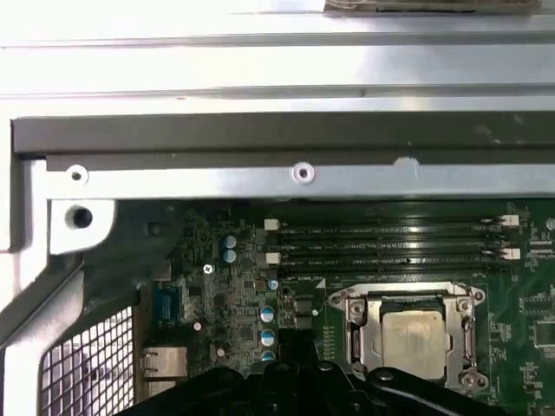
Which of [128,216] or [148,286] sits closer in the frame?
[128,216]

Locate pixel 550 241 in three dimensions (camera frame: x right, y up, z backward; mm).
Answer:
(182, -20, -226)

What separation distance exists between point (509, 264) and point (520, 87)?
135mm

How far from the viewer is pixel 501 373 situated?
8.75 inches

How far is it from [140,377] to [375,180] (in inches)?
7.04

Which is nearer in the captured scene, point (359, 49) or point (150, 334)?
point (150, 334)

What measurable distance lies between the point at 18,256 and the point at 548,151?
122mm

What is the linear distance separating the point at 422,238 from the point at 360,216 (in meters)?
0.043

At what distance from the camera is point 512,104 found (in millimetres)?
254

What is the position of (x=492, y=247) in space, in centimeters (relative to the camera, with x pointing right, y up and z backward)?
(13.8, -2.3, -21.8)

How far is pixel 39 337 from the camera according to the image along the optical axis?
0.090 m

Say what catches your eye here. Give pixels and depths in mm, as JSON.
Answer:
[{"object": "cpu", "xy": [416, 337], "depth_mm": 214}]

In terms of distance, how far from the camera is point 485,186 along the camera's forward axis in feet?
0.251

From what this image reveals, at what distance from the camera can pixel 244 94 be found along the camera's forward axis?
0.835ft

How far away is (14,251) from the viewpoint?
0.077 m

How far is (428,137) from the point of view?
0.075 meters

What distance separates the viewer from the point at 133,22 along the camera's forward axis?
251 millimetres
